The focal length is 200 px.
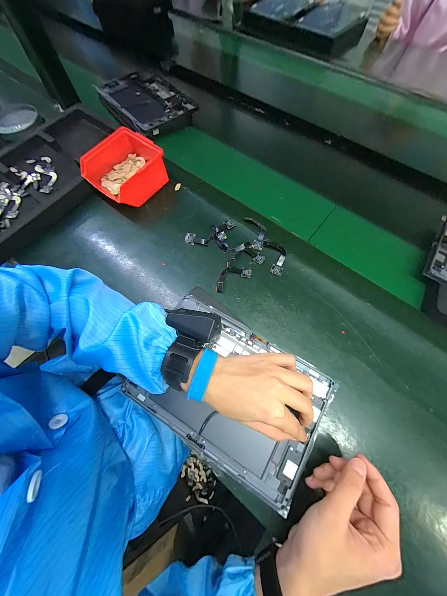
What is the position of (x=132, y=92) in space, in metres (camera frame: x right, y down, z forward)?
(-0.243, -0.551, 0.530)

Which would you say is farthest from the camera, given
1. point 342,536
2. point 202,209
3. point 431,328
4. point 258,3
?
point 258,3

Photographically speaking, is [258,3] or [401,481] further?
[258,3]

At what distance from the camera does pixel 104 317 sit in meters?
0.25

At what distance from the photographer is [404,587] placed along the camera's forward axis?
0.24 meters

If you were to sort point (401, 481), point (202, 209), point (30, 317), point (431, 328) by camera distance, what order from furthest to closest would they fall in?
point (202, 209), point (431, 328), point (401, 481), point (30, 317)

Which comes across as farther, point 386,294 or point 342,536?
point 386,294

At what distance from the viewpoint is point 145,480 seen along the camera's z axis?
347mm

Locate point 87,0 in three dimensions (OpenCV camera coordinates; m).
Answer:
(-0.592, -1.296, 0.861)

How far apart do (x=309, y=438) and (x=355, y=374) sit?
0.400ft

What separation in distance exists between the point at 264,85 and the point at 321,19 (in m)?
0.22

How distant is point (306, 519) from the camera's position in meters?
0.22

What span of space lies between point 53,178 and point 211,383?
1.798ft

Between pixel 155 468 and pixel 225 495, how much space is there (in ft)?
1.77

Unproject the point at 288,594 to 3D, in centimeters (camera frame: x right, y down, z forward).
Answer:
(6.5, 29.2, 19.7)

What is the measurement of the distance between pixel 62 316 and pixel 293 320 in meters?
0.33

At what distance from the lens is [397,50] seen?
2.440 feet

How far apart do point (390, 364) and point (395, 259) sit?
183 mm

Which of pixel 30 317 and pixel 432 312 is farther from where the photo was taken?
pixel 432 312

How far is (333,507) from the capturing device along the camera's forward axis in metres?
0.21

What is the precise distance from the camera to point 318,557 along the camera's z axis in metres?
0.20

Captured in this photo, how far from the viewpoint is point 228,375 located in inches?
9.16

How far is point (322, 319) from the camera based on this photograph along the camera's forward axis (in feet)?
1.10
